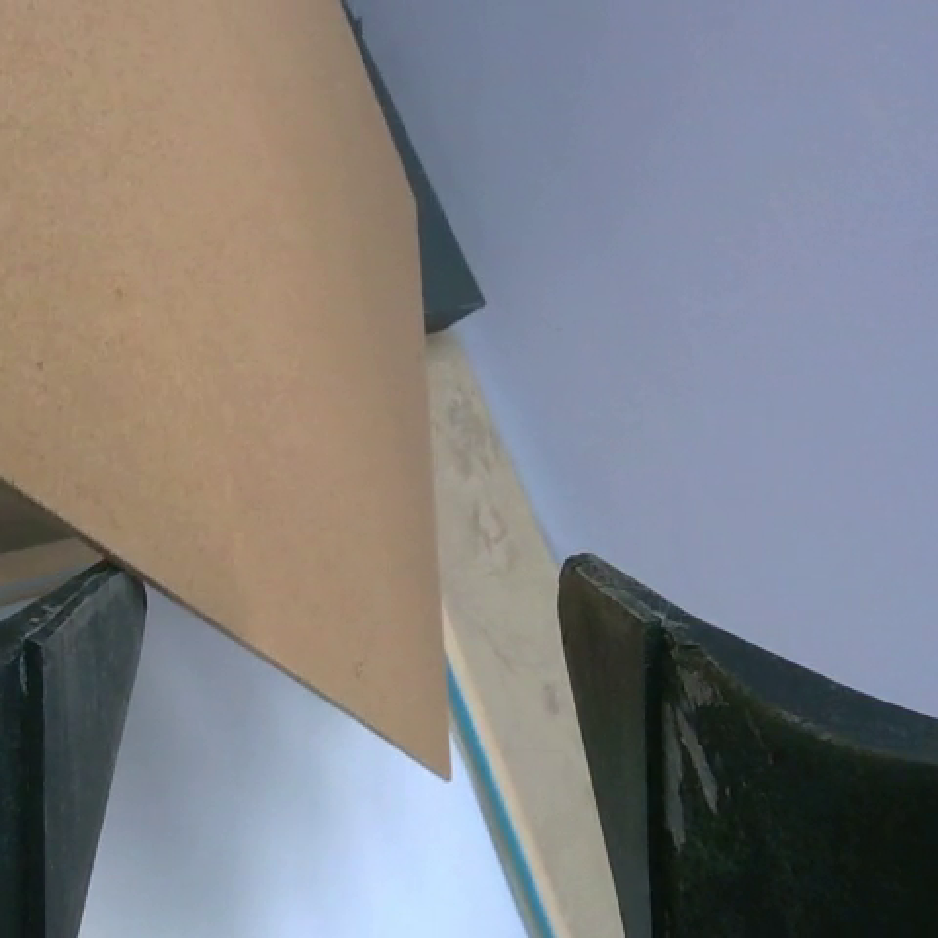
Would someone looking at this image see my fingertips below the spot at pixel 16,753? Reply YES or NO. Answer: NO.
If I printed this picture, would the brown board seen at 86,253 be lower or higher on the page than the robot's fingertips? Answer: Higher.
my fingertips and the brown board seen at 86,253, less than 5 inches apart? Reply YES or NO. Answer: YES.
